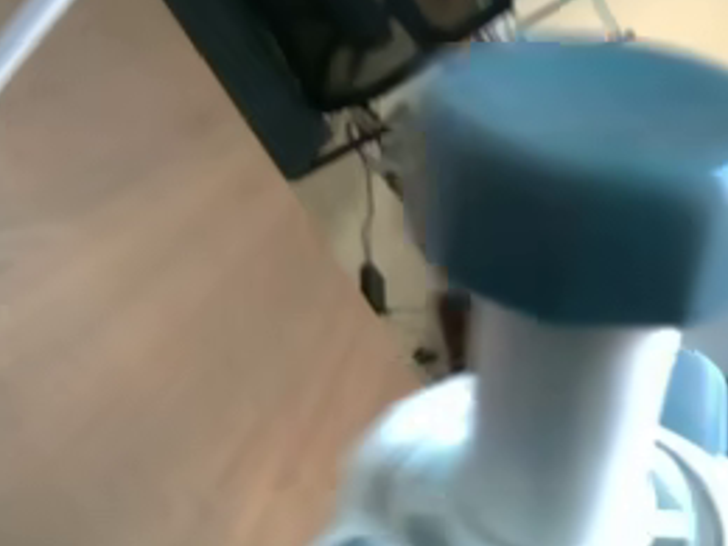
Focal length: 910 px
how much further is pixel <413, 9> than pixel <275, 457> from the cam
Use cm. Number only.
138.5
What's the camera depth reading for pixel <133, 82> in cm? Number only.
83.4
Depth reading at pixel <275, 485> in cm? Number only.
72.1
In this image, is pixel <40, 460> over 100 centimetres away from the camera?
no
